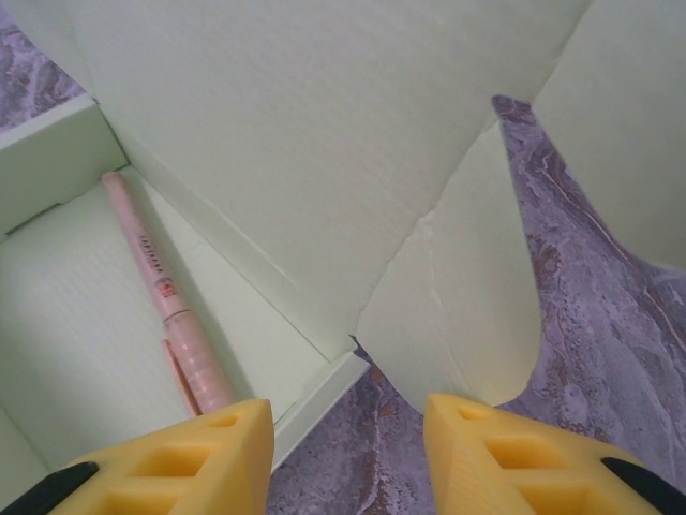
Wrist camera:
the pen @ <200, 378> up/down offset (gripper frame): down: 3.8 cm
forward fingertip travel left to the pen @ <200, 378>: 5.6 cm
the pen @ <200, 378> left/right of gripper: left
